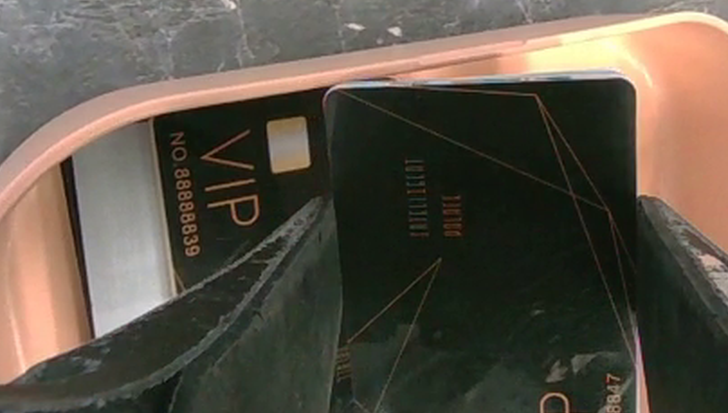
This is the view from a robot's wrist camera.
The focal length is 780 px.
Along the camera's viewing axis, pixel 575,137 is 13 cm out.
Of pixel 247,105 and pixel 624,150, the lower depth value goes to pixel 624,150.
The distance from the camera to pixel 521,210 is 14 cm.
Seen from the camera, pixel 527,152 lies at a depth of 13 cm.
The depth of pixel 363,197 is 14 cm.
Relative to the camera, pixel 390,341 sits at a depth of 15 cm.
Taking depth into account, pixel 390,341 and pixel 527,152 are 4 cm apart.
